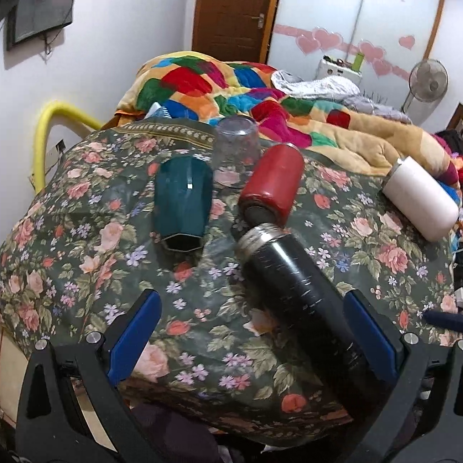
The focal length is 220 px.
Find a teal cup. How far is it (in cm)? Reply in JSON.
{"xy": [185, 179], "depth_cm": 21.3}
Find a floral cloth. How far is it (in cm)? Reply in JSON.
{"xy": [80, 258], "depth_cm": 25.6}
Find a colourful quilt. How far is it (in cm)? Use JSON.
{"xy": [194, 86], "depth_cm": 56.5}
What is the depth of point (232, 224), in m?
0.266
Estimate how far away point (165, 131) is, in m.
0.481
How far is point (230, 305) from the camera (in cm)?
20.9
